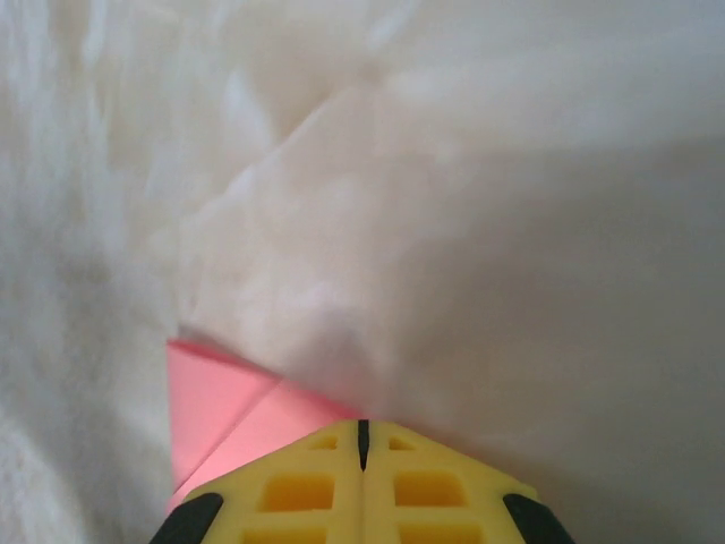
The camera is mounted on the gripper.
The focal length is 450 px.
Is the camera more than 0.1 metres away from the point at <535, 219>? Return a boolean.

false

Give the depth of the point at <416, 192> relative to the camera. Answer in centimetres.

It's roughly 8.7 centimetres from the lens.

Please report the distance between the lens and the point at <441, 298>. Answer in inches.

The point at <441, 298> sits about 3.4 inches away.

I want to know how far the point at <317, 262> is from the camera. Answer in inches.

4.1 inches from the camera.

